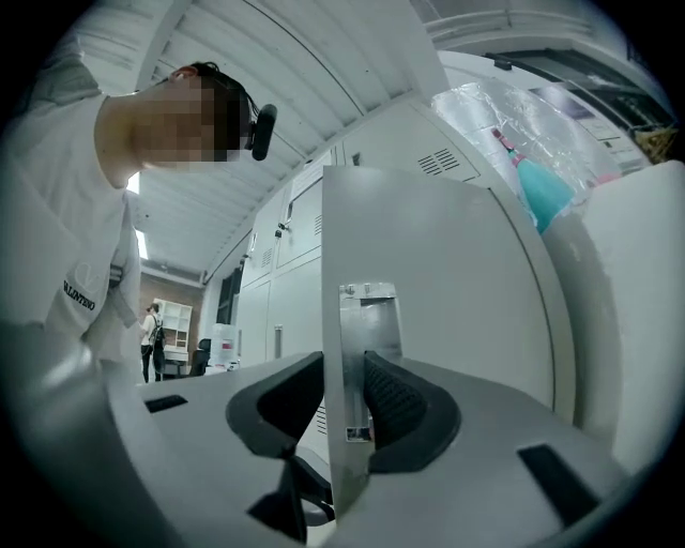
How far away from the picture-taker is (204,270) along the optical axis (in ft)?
11.46

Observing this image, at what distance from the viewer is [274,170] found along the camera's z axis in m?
1.56

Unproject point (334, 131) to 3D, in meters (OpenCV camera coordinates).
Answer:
(-0.076, -1.345, 1.245)

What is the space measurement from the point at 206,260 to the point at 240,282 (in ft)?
3.96

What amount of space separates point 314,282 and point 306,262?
65 mm

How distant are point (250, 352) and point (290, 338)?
0.24m

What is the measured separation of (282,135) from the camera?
47.80 inches

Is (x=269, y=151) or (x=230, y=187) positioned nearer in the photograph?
(x=269, y=151)

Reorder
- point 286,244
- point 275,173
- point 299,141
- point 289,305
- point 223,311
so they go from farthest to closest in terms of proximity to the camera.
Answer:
point 223,311, point 275,173, point 299,141, point 286,244, point 289,305

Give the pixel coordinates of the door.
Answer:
(451, 278)

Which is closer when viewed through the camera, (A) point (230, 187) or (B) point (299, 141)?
(B) point (299, 141)

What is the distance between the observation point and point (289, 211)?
1.826ft

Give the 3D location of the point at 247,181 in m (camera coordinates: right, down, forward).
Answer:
(-1.128, -1.091, 1.620)

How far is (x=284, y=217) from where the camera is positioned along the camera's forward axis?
22.28 inches

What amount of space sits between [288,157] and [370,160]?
61.40 inches

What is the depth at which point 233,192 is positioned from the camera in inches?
67.40

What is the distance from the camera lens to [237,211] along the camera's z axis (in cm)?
201.9

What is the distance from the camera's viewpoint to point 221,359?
1.34 meters
